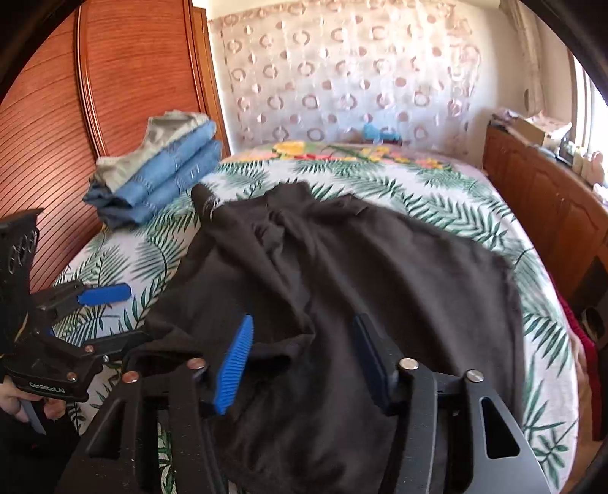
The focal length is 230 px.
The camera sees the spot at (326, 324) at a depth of 0.149 m.
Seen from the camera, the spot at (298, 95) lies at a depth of 1.688 m.
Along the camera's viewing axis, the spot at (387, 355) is 0.078 m out.
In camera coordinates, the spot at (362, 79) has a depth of 1.470 m.
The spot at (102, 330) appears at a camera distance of 0.158 m.
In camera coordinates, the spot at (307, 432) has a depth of 0.099 m.
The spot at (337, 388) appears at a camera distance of 0.116 m.
